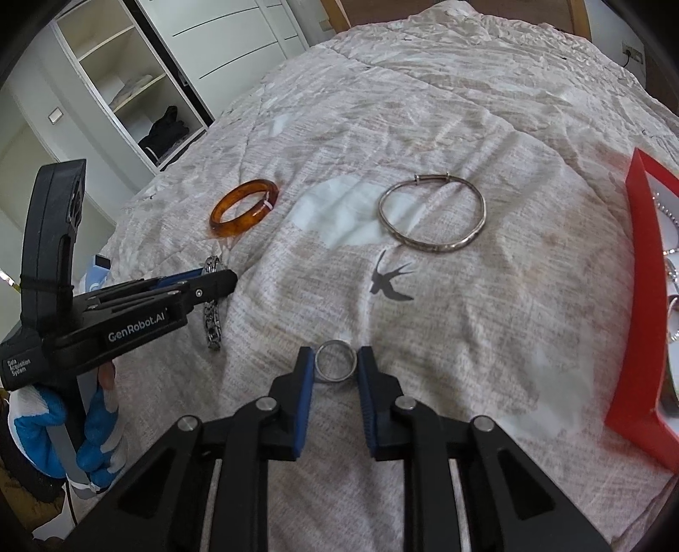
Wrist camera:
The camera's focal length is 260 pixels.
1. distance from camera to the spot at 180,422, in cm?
Close to 6.3 centimetres.
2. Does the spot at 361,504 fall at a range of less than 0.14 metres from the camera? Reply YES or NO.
YES
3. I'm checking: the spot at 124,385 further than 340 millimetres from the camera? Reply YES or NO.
NO
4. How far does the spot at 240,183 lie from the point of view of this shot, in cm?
About 26.6 centimetres from the camera.
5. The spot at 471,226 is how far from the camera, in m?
0.133 metres, roughly.
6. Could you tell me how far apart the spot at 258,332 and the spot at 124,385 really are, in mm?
Roughly 188 millimetres in a straight line.
